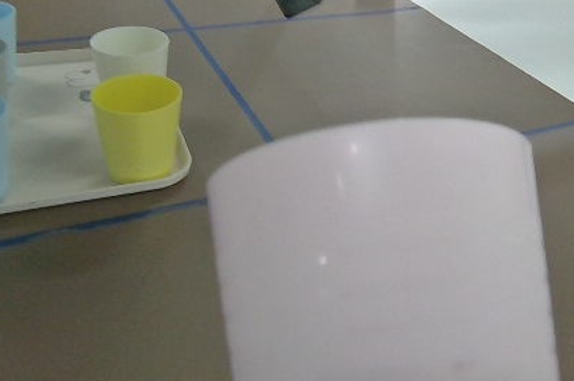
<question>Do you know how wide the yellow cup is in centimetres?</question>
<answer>Around 6.6cm.</answer>
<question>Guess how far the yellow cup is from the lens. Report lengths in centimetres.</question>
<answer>Around 53.8cm.</answer>
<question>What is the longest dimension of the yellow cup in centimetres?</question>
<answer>Around 9.7cm.</answer>
